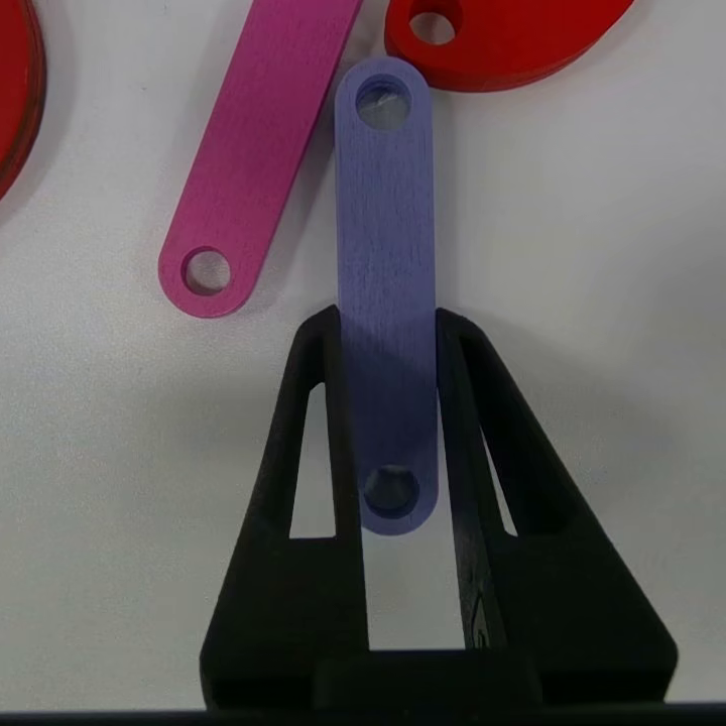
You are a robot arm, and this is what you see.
(1) Sharing only one half of the picture, left or right, which half would mostly show the pink strip near 252,150?
Solution: left
(2) Once the image is turned upside down by a half-turn rotation, is the pink strip near 252,150 on the left or right of the purple strip near 385,203?
Solution: right
